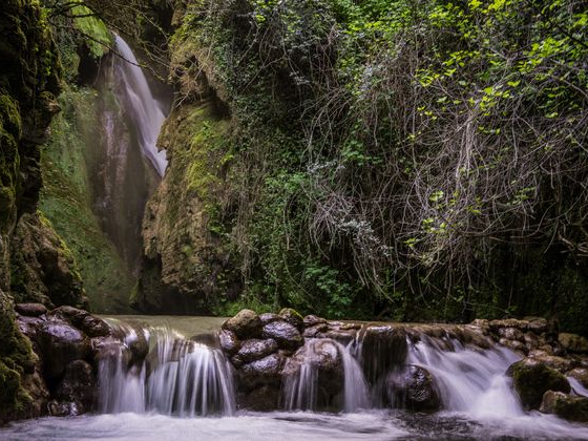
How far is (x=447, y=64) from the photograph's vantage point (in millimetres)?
6319

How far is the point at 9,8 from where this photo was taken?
347 cm

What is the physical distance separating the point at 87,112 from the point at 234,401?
320 inches

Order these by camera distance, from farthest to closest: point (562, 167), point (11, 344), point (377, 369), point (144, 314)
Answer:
point (144, 314), point (562, 167), point (377, 369), point (11, 344)

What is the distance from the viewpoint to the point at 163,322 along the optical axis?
592 centimetres

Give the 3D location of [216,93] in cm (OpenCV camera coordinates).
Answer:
(-139, -228, 884)

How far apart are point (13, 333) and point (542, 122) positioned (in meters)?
5.61

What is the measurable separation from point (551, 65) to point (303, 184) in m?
3.66

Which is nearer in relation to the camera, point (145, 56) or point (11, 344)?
point (11, 344)

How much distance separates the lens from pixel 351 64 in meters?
7.72

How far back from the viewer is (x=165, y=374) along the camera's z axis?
15.1 feet

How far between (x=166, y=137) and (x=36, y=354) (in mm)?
6499

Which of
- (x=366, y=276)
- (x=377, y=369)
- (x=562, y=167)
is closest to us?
(x=377, y=369)

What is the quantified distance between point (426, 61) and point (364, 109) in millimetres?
1108

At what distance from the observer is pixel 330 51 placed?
8.06m

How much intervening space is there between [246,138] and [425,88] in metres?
3.18

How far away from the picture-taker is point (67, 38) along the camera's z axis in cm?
854

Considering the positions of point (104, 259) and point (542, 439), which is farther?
point (104, 259)

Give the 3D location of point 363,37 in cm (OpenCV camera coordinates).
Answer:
(112, -294, 786)

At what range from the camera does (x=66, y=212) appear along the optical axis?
29.9ft

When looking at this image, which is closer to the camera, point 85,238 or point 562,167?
point 562,167

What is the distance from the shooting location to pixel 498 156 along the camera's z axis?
577 cm

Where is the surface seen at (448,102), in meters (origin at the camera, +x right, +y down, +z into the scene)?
(2.10, -1.60, 6.62)
